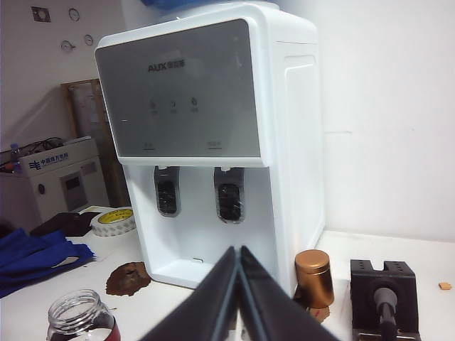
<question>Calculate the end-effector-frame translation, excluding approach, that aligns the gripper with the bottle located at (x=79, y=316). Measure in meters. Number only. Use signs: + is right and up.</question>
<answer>-0.132, -0.187</answer>
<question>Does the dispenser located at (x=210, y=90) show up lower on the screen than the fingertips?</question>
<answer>no</answer>
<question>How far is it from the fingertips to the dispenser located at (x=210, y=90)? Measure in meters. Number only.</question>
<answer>0.299</answer>
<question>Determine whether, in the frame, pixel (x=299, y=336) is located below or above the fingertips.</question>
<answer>below</answer>
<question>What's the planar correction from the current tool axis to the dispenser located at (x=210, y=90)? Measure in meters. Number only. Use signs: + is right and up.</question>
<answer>-0.021, -0.033</answer>
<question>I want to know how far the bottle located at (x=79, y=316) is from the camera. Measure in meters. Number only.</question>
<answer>0.296</answer>
